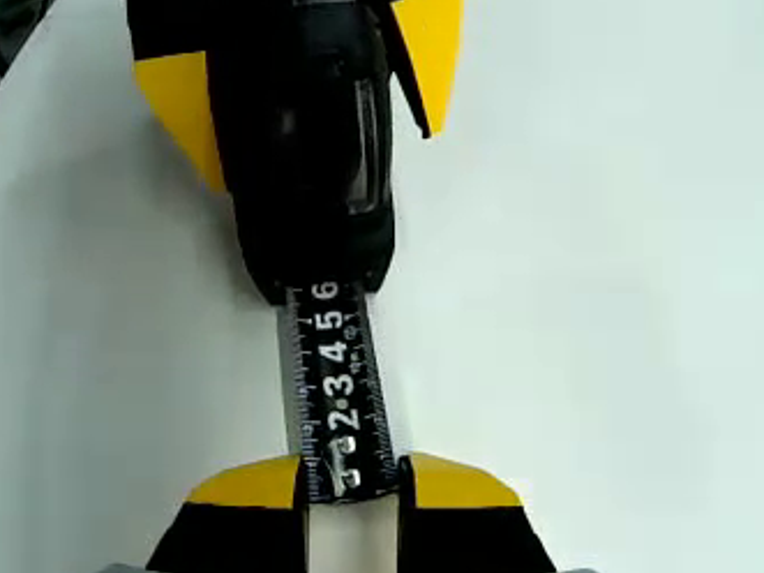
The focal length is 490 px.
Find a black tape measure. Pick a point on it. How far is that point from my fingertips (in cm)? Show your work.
Where the fingertips would meet: pixel (367, 439), depth ~ 12.5 cm
Black tape measure: pixel (335, 373), depth ~ 13.1 cm
Ahead = object depth - fingertip depth = 13.1 - 12.5 = 0.6 cm
Right of the fingertips ~ -0.9 cm
Down from the fingertips ~ -1.8 cm
Straight-line distance = sqrt(ahead**2 + right**2 + down**2) = sqrt(0.6**2 + (-0.9)**2 + (-1.8)**2) = 2.1 cm
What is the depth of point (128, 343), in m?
0.149
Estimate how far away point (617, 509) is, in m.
0.115
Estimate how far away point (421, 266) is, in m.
0.166
